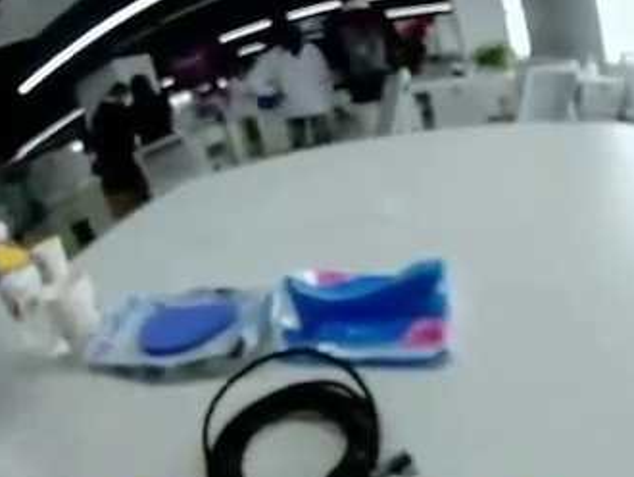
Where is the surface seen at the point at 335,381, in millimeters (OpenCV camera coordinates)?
(11, 89, 243)

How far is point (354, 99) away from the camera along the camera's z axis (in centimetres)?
274.8

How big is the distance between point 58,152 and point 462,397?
5260mm

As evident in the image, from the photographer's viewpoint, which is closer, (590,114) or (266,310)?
(266,310)

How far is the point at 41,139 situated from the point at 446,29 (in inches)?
213.71

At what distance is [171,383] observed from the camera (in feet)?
0.98

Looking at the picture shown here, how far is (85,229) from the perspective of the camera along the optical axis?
13.837ft

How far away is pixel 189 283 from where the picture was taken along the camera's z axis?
48.0 cm

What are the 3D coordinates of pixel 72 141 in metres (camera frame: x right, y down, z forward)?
(-3.011, -1.368, 4.340)

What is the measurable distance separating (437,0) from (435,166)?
5.42m

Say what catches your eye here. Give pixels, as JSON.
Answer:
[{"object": "coiled cable", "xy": [291, 441]}]

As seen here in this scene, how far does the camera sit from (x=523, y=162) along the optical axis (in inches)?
24.41

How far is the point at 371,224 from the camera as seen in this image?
49.6 cm

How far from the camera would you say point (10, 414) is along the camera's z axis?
0.32 m

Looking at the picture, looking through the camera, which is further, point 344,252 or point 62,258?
point 62,258

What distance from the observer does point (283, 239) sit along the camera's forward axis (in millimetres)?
525

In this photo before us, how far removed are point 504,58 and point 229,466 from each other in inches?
140.02

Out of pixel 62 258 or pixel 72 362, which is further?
pixel 62 258
